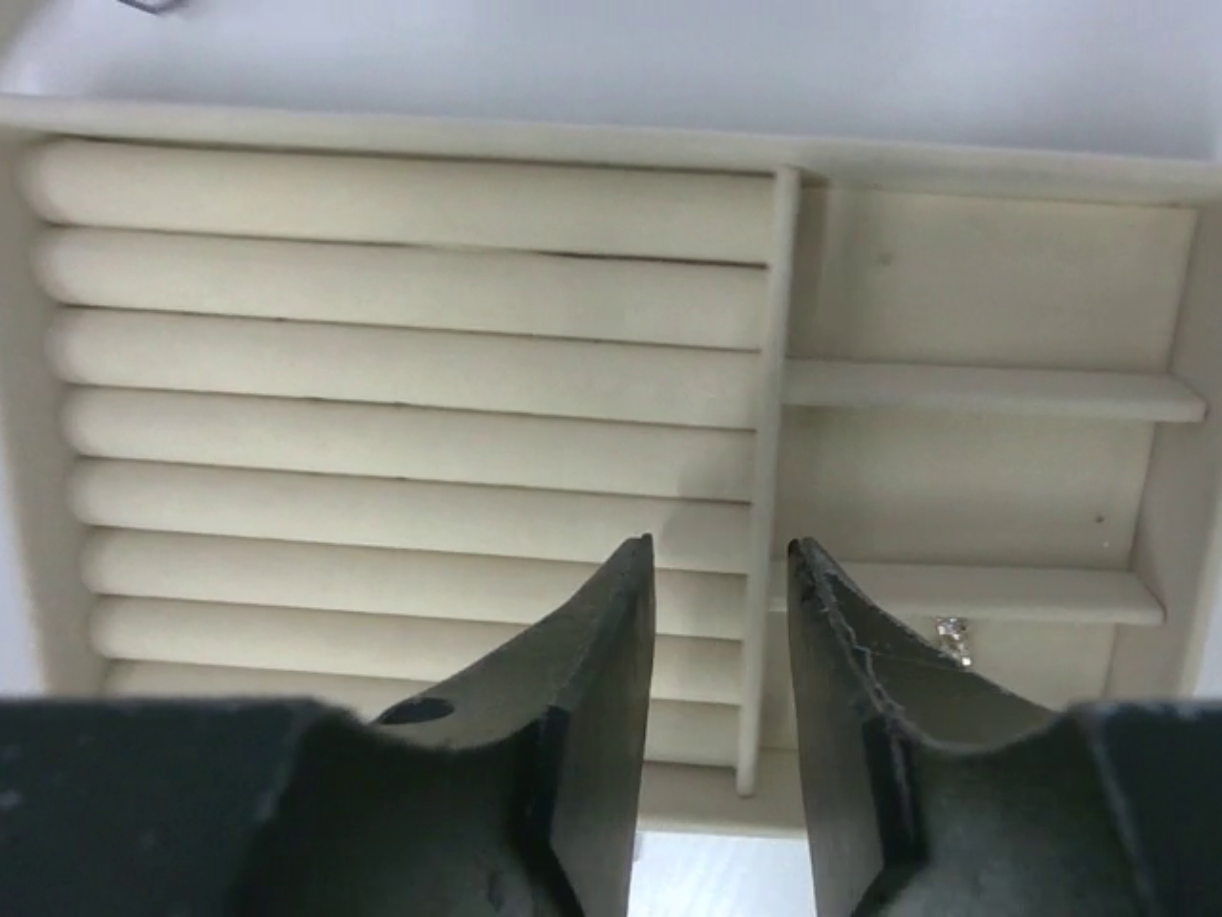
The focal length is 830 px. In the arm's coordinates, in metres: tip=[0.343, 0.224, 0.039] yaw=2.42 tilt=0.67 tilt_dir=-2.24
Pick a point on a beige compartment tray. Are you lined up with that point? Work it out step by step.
Beige compartment tray: pixel (401, 354)
Going straight down, the gripper lands at: (720, 539)
Offset right in the image ~ -0.059 m
Offset up in the image ~ 0.036 m
Image right, in the arm's axes = (cos(yaw), sin(yaw)) = (cos(2.42), sin(2.42)) = (-0.751, 0.661)
Image up, in the arm's axes = (-sin(yaw), cos(yaw)) = (-0.661, -0.751)
Move = offset right * image right + offset up * image up = -0.059 * (-0.751, 0.661) + 0.036 * (-0.661, -0.751) = (0.021, -0.066) m
Target = tip + move = (0.343, 0.224) + (0.021, -0.066) = (0.364, 0.158) m
Length of the move = sqrt(0.021**2 + (-0.066)**2) = 0.069 m
Lined up (within 0.02 m)? 0.069 >= 0.02, so no
